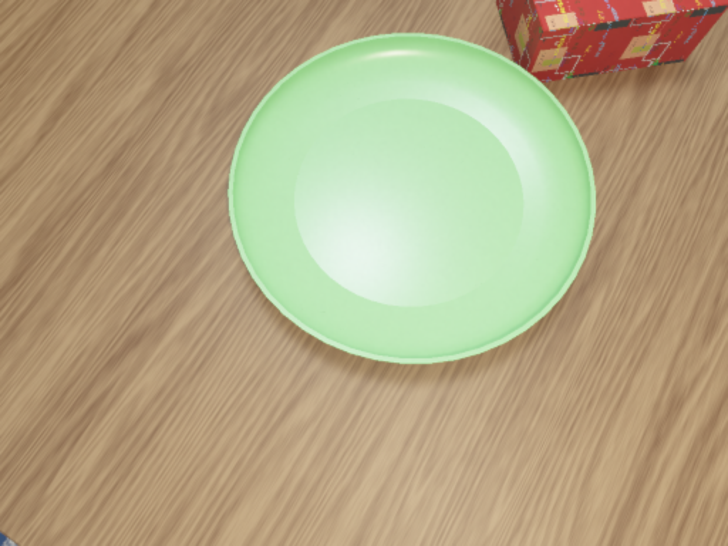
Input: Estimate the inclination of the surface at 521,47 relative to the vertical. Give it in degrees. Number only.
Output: 0
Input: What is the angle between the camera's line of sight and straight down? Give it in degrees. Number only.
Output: 18
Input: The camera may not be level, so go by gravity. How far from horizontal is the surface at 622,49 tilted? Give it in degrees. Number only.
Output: 90
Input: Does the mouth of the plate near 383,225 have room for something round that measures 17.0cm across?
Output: yes
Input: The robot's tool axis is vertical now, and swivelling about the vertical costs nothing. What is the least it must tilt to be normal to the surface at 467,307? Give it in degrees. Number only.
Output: 15
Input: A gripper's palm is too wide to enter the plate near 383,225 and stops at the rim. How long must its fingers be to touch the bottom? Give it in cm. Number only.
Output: 2.6
